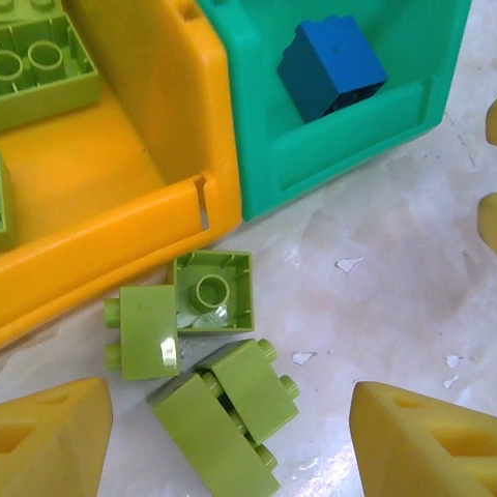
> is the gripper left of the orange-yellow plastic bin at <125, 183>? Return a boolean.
False
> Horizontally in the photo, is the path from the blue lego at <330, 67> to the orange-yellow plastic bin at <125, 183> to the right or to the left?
left
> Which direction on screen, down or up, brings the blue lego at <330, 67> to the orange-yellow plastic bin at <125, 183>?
down
